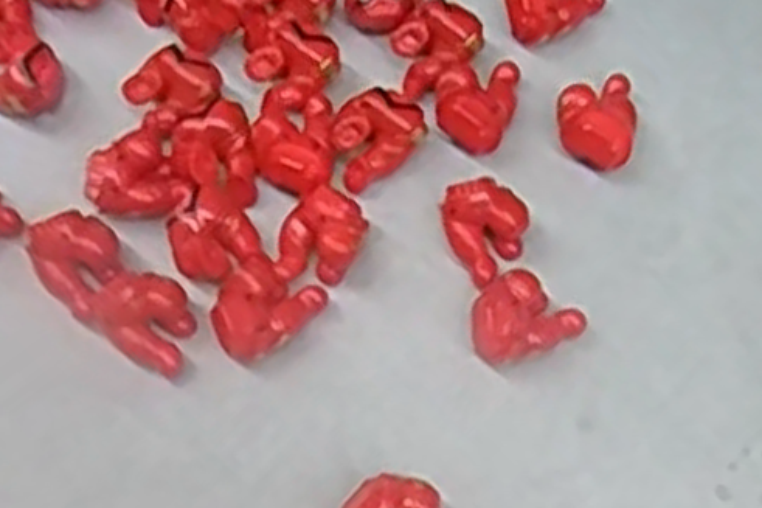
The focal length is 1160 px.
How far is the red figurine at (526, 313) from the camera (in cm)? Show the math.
Edges: (470, 319), (587, 320)
True size: about 2.6 cm
Size in the image = sqrt((587 - 470)^2 + (320 - 319)^2) = 117 px
Distance = focal length * true size / size in the image = 1160 * 2.6 / 117 = 25.8 cm
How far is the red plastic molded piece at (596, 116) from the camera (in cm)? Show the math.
Edges: (610, 74), (609, 171)
True size: about 2.3 cm
Size in the image = sqrt((610 - 609)^2 + (171 - 74)^2) = 97 px
Distance = focal length * true size / size in the image = 1160 * 2.3 / 97 = 27.5 cm
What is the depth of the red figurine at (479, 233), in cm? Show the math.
Edges: (459, 182), (511, 261)
True size: about 2.1 cm
Size in the image = sqrt((511 - 459)^2 + (261 - 182)^2) = 95 px
Distance = focal length * true size / size in the image = 1160 * 2.1 / 95 = 25.6 cm
